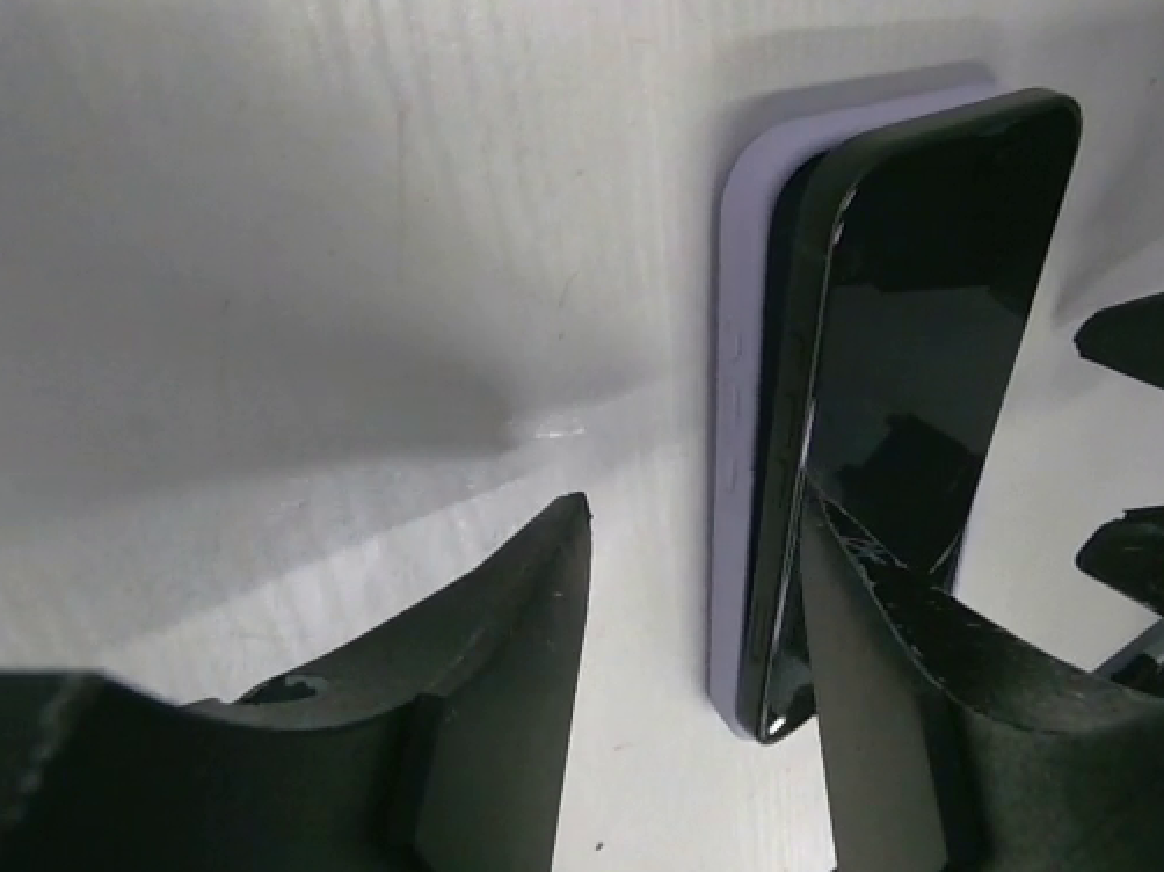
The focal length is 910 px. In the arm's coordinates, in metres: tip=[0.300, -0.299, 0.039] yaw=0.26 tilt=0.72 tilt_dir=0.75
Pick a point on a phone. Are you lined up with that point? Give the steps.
Phone: at (912, 233)
Where the gripper would land if lowered straight down: (618, 454)
Error right in the image ≈ 0.045 m
Error up in the image ≈ 0.038 m
Image right, in the arm's axes = (cos(yaw), sin(yaw)) = (cos(0.26), sin(0.26)) = (0.966, 0.257)
Image up, in the arm's axes = (-sin(yaw), cos(yaw)) = (-0.257, 0.966)
Move = error right × image right + error up × image up = 0.045 × (0.966, 0.257) + 0.038 × (-0.257, 0.966) = (0.034, 0.048) m
Goal = tip + move = (0.300, -0.299) + (0.034, 0.048) = (0.334, -0.251) m
Length of the move = √(0.034² + 0.048²) = 0.059 m
Lined up (within 0.02 m)? 0.059 ≥ 0.02, so no
